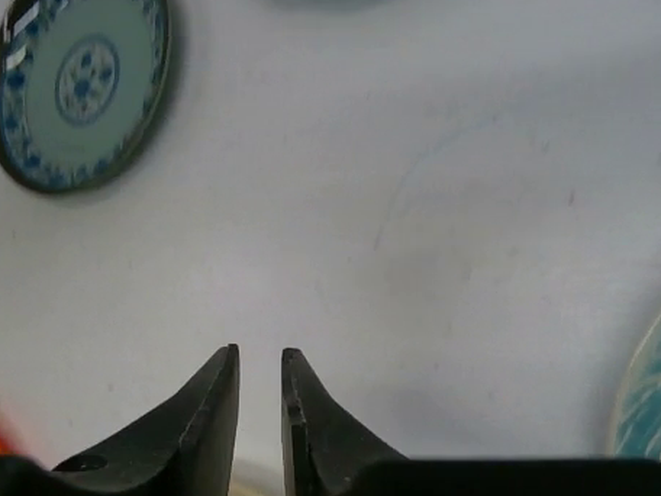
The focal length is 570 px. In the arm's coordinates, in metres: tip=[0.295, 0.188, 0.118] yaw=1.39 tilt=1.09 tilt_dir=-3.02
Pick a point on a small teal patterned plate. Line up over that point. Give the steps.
Small teal patterned plate: pixel (81, 51)
Where the gripper would land: (390, 365)
Error right in the picture ≈ -0.184 m
Error up in the picture ≈ 0.186 m
Picture right, in the arm's axes = (cos(yaw), sin(yaw)) = (cos(1.39), sin(1.39)) = (0.180, 0.984)
Picture up, in the arm's axes = (-sin(yaw), cos(yaw)) = (-0.984, 0.180)
Move = error right · picture right + error up · picture up = -0.184 · (0.180, 0.984) + 0.186 · (-0.984, 0.180) = (-0.216, -0.148) m
Goal = tip + move = (0.295, 0.188) + (-0.216, -0.148) = (0.079, 0.040) m
Length of the move = √((-0.216)² + (-0.148)²) = 0.262 m
Lined up before the move (within 0.02 m)? 0.262 ≥ 0.02, so no
